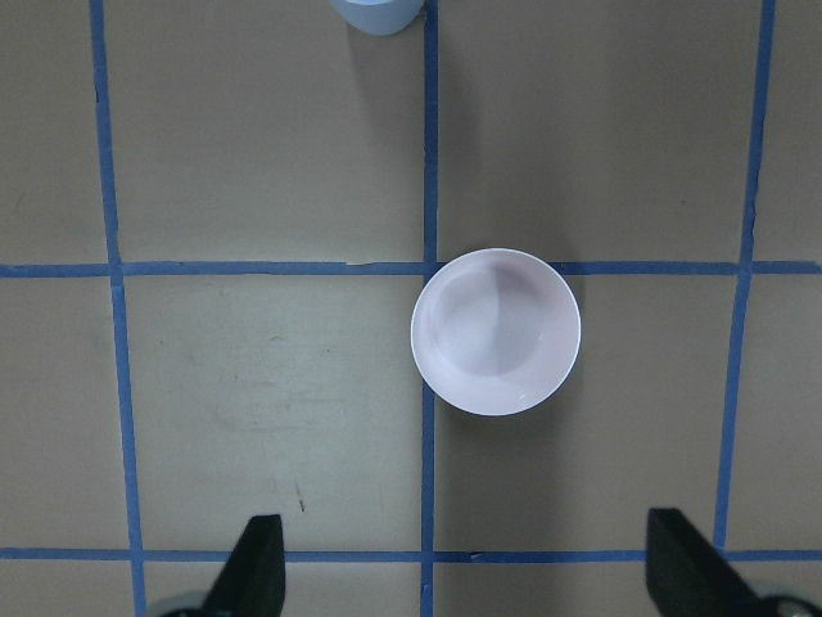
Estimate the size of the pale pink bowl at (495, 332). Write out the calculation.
Real size: about 12.1 cm
Edges: (411, 332), (582, 332)
Size in the image = 582 - 411 = 171 px
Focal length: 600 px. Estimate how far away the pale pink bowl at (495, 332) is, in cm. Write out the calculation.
Distance = focal length * real size / size in the image = 600 * 12.1 / 171 = 42.5 cm
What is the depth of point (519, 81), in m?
0.427
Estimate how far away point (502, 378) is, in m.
0.456
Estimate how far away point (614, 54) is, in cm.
42.2
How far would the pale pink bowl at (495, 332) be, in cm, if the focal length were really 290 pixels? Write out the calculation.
Distance = focal length * real size / size in the image = 290 * 12.1 / 171 = 20.5 cm
